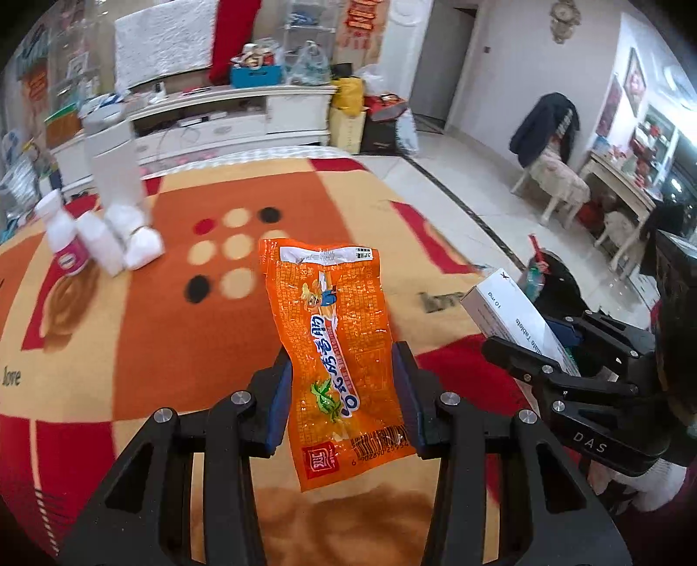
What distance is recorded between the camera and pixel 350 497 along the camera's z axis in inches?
5.31

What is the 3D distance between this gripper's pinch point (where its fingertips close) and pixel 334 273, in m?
0.041

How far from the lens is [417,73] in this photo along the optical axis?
2.785m

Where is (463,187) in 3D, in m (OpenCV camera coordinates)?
(0.846, -0.692, 1.707)

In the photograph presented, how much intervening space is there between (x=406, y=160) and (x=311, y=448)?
204.5 centimetres

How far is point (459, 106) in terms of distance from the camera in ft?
8.470

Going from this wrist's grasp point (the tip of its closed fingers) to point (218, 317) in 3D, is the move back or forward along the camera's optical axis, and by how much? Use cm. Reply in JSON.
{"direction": "forward", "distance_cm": 7.9}

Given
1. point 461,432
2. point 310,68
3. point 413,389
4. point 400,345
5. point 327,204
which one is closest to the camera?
point 461,432

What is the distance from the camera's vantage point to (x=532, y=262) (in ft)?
2.433

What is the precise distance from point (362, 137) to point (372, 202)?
1594 mm

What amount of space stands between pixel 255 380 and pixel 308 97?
1740 mm

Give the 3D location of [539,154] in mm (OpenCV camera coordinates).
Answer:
(1510, -1010, 1504)

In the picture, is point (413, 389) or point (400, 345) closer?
point (413, 389)

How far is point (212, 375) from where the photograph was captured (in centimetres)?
17.7

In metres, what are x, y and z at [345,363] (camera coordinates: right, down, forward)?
(0.000, 0.036, 0.117)

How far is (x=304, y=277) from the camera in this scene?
12.9cm

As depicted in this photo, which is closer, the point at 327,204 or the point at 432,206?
the point at 327,204

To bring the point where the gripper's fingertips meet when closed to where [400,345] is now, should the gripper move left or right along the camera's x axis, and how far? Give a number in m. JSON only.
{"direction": "right", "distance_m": 0.023}

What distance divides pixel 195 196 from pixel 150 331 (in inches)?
8.61

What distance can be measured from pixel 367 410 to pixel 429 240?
0.872ft

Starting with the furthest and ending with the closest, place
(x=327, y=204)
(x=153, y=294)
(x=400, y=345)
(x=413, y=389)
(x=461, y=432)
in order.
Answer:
(x=327, y=204) → (x=153, y=294) → (x=400, y=345) → (x=413, y=389) → (x=461, y=432)

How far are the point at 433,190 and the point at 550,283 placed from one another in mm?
1333

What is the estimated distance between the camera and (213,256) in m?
0.253

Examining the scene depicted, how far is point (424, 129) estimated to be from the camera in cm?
275.7

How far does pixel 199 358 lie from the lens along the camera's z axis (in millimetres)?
183

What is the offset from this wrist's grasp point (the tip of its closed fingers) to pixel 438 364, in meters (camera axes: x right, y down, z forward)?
(0.079, 0.033, 0.081)
